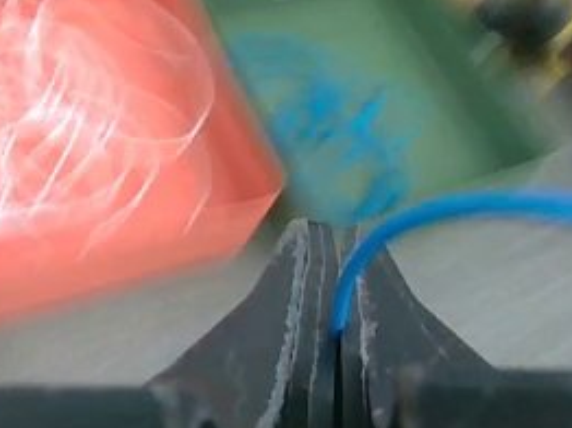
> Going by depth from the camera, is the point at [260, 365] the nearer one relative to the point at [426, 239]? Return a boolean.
True
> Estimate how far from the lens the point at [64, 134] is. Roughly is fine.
50cm.
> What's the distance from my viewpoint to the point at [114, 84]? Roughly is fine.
53cm.
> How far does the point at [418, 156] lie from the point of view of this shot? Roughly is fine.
58cm.
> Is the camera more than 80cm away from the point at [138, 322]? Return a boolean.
False
